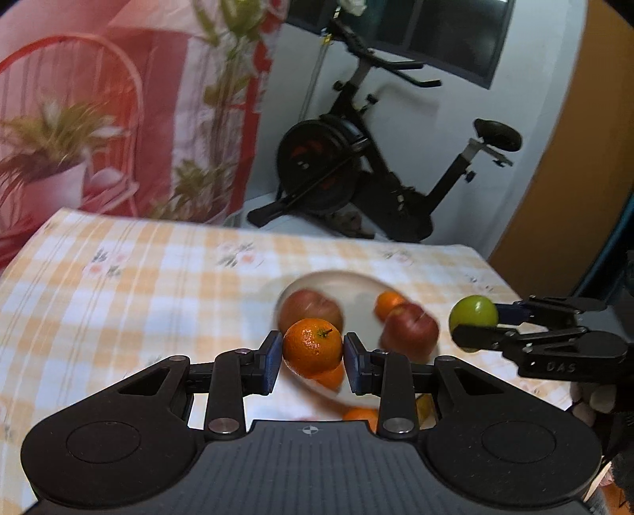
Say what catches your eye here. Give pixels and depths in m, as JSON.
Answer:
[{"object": "red apple", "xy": [410, 331], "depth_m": 0.289}, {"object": "exercise bike", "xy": [357, 159], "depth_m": 1.243}, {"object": "mandarin", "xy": [312, 348], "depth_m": 0.134}, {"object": "white plate", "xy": [357, 285], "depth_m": 0.391}]

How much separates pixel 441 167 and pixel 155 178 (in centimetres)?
125.2

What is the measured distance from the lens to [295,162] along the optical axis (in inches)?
55.54

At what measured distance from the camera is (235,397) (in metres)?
0.07

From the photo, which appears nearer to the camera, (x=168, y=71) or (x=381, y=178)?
(x=168, y=71)

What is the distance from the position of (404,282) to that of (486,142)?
85.7 cm

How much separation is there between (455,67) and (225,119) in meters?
1.21

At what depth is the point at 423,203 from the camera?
116.6 centimetres

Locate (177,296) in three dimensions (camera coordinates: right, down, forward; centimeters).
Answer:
(-15.4, 3.3, 31.8)

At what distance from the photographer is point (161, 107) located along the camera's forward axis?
1.745 ft

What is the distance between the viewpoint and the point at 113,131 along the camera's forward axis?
44.5 cm

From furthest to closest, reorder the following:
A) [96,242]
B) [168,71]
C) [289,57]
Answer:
[289,57]
[168,71]
[96,242]

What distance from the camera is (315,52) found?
4.302ft

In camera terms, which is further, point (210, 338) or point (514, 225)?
point (514, 225)

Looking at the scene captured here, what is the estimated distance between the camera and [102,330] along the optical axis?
24.9 centimetres

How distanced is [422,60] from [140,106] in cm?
141.3

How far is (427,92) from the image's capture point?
1.18 metres

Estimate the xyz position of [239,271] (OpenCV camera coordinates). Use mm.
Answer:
(-93, 4, 382)
